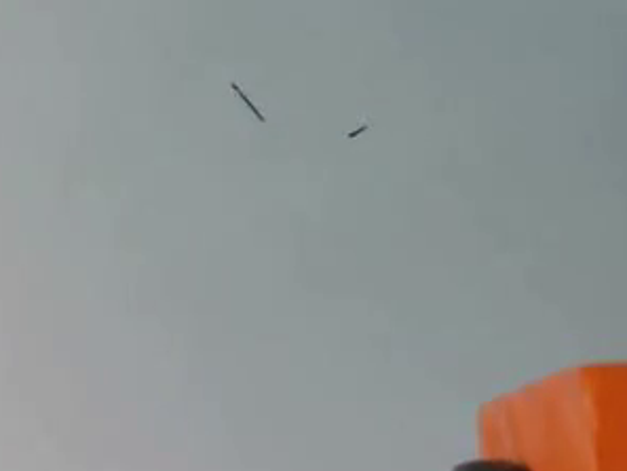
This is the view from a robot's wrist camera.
please estimate depth for the spot at pixel x=226, y=250
(in millimeters) Format: JSON
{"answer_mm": 417}

please estimate depth for the spot at pixel x=408, y=136
(in millimeters) Format: JSON
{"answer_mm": 453}

please estimate depth for the spot at pixel x=435, y=132
(in millimeters) Format: JSON
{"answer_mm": 456}

please estimate depth for the spot at pixel x=153, y=85
(in millimeters) Format: JSON
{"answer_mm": 444}

please estimate depth for the spot at pixel x=267, y=360
(in millimeters) Format: JSON
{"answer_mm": 401}

please estimate depth for the spot at pixel x=239, y=108
(in millimeters) Format: JSON
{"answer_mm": 445}

What's the camera's distance to the spot at pixel x=70, y=412 in millimeters? Format: JSON
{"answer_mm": 381}

